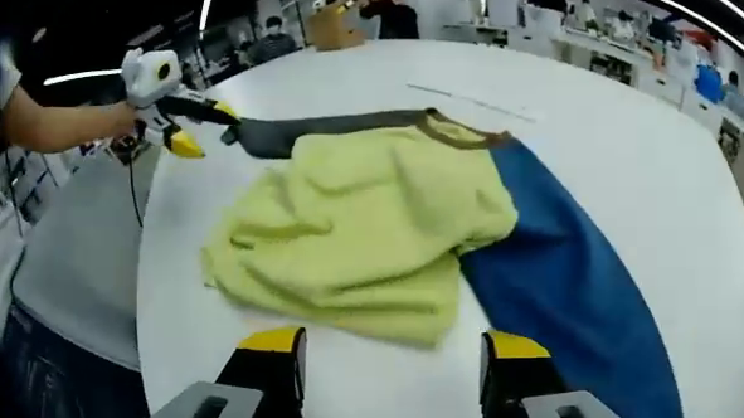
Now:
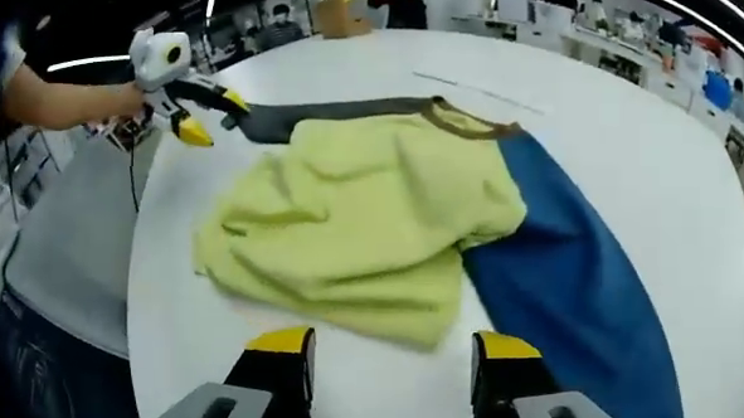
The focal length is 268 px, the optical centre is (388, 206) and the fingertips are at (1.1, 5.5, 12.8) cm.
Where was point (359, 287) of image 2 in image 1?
[364, 293]
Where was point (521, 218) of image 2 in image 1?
[513, 223]
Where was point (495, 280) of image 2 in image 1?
[491, 282]
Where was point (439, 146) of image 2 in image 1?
[434, 157]
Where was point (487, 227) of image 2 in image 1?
[482, 233]
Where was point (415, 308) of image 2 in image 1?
[417, 311]
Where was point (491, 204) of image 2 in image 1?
[485, 213]
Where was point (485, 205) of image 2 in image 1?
[479, 214]
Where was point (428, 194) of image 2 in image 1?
[425, 204]
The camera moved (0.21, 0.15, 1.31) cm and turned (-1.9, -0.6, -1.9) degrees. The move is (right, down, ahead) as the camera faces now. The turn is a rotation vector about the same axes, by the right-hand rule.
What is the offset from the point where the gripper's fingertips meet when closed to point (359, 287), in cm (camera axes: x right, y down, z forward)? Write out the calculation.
Same point in image 1: (364, 293)
Lens distortion: small
Corrected for the turn = (364, 293) rotated by (1.9, 0.6, 1.9) degrees = (364, 282)
Parallax in x = 364 - 359 = 5 px, too small to triangulate
Depth by eye ≈ 16.0 cm
Right of the camera ≈ -1.8 cm
Down from the camera ≈ 5.0 cm
From the fingertips = (right, down, depth) - fingertips = (-1.8, 5.0, 16.0) - (1.1, 5.5, 12.8) = (-2.9, -0.5, 3.2) cm
Between the fingers? no
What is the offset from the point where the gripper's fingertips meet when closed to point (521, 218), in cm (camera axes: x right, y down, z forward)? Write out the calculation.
Same point in image 1: (513, 223)
Lens distortion: small
Corrected for the turn = (513, 223) rotated by (1.9, 0.6, 1.9) degrees = (516, 218)
Parallax in x = 516 - 521 = -5 px, too small to triangulate
Depth by eye ≈ 16.5 cm
Right of the camera ≈ 9.0 cm
Down from the camera ≈ 0.8 cm
From the fingertips = (right, down, depth) - fingertips = (9.0, 0.8, 16.5) - (1.1, 5.5, 12.8) = (7.9, -4.7, 3.7) cm
Between the fingers? no
